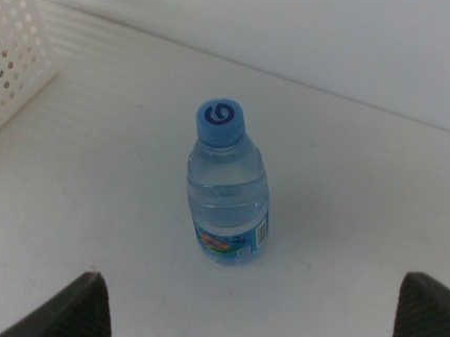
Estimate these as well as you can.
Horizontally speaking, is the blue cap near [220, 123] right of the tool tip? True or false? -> false
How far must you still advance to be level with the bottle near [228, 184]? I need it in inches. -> 8.1 inches
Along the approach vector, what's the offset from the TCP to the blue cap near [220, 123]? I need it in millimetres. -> 183 millimetres
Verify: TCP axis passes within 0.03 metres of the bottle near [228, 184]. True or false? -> false
